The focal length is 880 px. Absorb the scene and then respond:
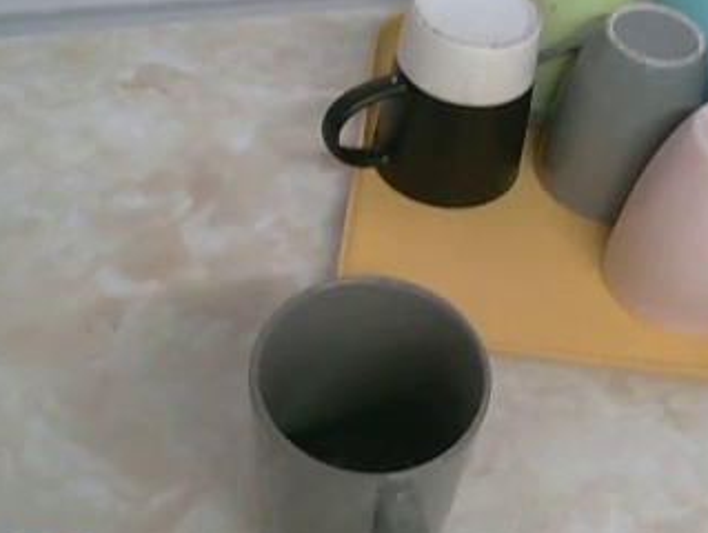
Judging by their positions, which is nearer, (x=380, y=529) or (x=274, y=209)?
(x=380, y=529)

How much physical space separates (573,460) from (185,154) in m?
0.275

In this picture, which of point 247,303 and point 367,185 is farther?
point 367,185

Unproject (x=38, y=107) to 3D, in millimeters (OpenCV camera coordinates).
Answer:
(-187, -94, 529)

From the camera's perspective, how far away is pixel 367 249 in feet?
1.532

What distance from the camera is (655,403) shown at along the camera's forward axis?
419mm

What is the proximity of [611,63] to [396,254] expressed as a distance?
0.482 ft

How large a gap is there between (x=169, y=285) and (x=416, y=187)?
142mm

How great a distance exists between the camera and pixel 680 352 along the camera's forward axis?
17.20 inches

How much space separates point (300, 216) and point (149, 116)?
12.0cm

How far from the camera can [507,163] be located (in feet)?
1.567

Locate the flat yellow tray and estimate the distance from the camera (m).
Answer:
(549, 285), 0.459 m

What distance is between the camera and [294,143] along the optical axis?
0.522 meters

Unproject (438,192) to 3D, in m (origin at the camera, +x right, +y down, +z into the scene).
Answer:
(0.047, -0.041, 0.480)

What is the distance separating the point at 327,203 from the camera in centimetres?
49.3

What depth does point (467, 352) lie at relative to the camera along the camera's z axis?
0.303 m

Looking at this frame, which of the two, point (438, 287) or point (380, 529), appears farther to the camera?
point (438, 287)

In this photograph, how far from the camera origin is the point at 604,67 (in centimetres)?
43.5
